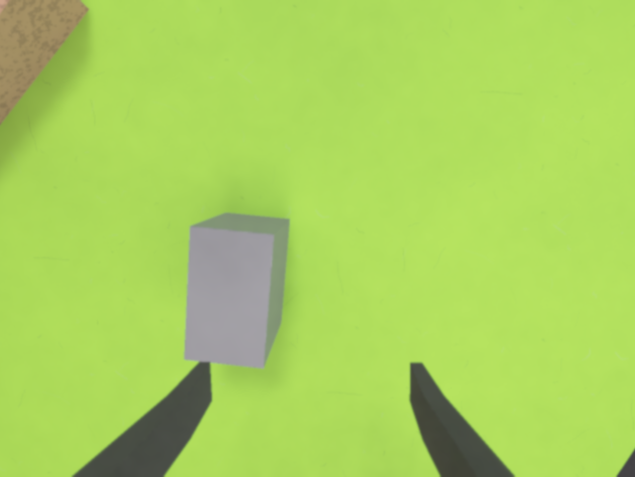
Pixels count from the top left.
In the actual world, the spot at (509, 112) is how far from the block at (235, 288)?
Roughly 19.0 cm in a straight line.
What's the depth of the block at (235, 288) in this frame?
It's roughly 21.1 cm from the lens.
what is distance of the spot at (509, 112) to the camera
Estimated at 25.2 cm.
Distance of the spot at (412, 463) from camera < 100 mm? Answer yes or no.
no
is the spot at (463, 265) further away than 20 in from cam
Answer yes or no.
no
